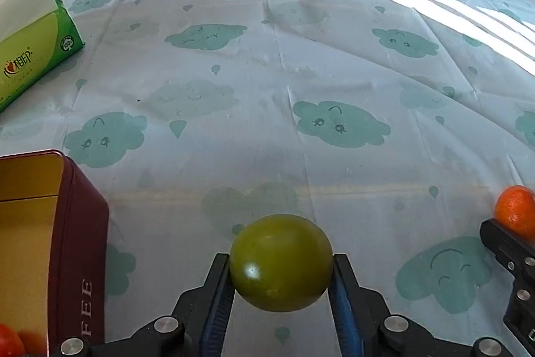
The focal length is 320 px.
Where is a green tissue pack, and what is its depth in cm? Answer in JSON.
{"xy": [13, 71], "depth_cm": 19.8}
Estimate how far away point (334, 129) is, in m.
0.212
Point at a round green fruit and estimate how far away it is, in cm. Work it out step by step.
Pixel: (281, 263)
Edge pixels: (228, 263), (332, 263)
Apparent size = 332 - 228 = 104 px
Actual size: about 3.4 cm
Depth = focal length * actual size / apparent size = 320 * 3.4 / 104 = 10.5 cm
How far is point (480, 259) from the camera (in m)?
0.168
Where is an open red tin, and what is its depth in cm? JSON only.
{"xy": [74, 222], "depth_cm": 13.0}
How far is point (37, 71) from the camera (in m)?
0.221
